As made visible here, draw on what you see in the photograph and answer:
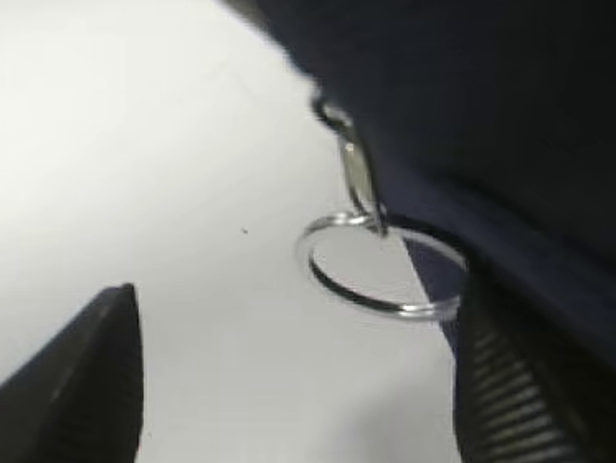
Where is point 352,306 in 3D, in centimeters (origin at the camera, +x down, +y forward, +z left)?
(1.8, 19.3, -1.0)

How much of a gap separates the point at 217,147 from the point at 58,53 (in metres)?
0.08

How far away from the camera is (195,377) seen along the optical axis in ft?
0.64

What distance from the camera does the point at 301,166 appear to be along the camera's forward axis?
0.717 ft

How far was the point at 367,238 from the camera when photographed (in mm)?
201

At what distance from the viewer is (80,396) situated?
0.300 ft

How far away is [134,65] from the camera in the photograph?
26.0cm

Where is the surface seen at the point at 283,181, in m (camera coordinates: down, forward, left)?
(-0.014, 0.218, 0.007)

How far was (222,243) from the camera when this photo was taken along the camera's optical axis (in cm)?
21.2

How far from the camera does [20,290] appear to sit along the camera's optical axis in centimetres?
22.4

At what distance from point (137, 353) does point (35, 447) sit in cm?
3.8

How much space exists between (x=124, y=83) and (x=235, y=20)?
4.1 cm

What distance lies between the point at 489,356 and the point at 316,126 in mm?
132

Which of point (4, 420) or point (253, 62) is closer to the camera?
point (4, 420)

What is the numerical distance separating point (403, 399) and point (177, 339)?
58 mm

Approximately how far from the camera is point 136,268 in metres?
0.22

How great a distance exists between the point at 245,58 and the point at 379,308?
0.10 m

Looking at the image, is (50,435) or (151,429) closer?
(50,435)

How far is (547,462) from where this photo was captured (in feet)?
0.28

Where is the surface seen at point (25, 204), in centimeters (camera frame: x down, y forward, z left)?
(-0.8, 24.0, 8.4)

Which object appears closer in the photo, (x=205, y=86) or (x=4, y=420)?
(x=4, y=420)
